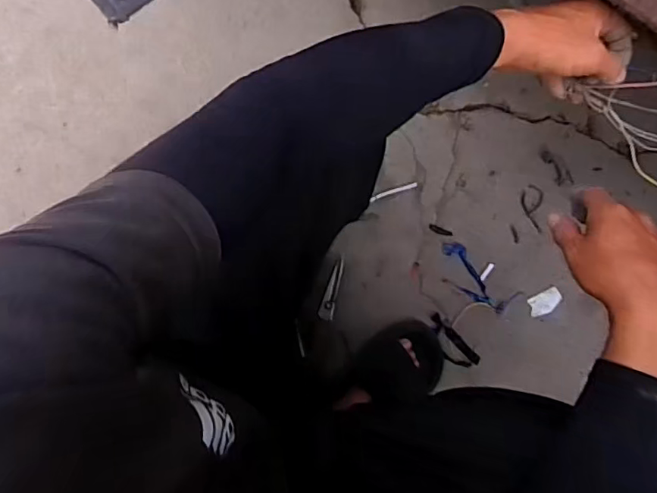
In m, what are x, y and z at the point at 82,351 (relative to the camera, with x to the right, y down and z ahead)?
(-0.095, 0.041, 0.203)

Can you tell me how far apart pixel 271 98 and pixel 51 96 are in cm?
62.3

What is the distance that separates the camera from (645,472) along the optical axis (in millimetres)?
400

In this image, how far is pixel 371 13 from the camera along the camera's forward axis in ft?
2.927

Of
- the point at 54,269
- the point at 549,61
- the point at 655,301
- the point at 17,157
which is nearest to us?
the point at 54,269

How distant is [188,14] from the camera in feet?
2.743

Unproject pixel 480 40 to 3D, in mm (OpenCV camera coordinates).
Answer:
(120, -163, 426)

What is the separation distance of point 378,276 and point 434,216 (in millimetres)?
135

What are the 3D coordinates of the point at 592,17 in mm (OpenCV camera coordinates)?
(219, -190, 450)

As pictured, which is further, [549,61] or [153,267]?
[549,61]

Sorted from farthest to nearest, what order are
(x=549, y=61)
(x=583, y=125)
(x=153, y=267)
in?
1. (x=583, y=125)
2. (x=549, y=61)
3. (x=153, y=267)

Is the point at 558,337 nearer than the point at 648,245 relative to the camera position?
No

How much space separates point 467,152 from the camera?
0.885m

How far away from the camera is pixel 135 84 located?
82.3cm

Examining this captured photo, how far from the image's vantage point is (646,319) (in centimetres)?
40.4

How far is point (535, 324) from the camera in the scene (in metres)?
0.888

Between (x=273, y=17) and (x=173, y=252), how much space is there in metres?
0.704

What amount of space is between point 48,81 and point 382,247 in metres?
0.584

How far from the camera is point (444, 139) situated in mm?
883

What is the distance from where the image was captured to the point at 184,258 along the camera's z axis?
26.6 centimetres

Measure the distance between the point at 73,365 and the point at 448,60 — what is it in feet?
1.152

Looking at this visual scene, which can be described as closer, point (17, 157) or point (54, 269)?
point (54, 269)

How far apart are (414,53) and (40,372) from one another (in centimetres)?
33.4
